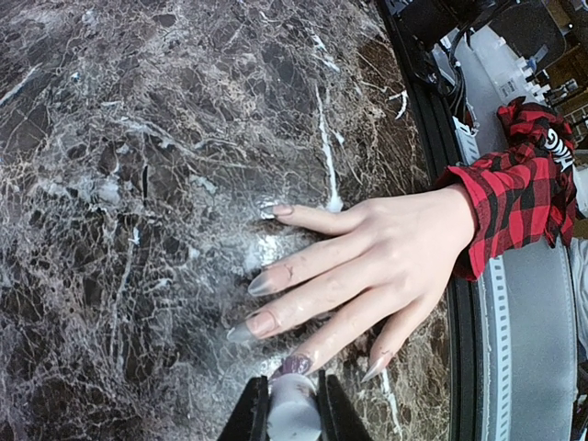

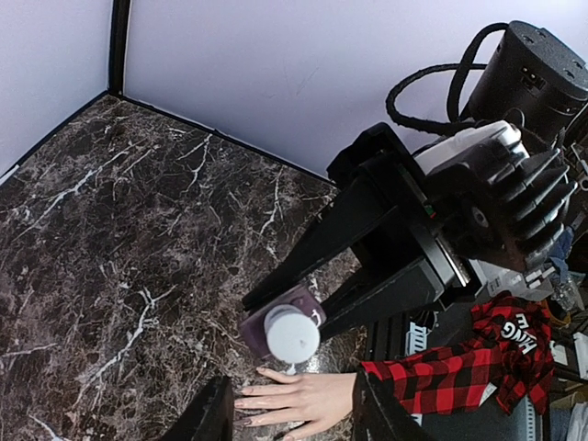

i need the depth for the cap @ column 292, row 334 Roughly 3.5 inches.
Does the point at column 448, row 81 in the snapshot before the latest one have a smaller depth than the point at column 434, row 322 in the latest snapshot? Yes.
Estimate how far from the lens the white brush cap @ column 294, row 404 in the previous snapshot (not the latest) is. Roughly 2.8 inches.
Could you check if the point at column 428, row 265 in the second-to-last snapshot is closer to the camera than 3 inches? No.
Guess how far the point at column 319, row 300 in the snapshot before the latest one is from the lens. Roughly 5.6 inches.
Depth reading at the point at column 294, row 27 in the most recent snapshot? Roughly 20.9 inches.
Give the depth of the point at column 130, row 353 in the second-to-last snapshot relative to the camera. Roughly 4.7 inches.
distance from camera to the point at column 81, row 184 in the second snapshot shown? Roughly 18.6 inches.
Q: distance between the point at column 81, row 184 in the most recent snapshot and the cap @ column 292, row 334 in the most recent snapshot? Roughly 21.2 inches.
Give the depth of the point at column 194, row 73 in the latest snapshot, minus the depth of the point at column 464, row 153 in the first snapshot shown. 13.2 inches.
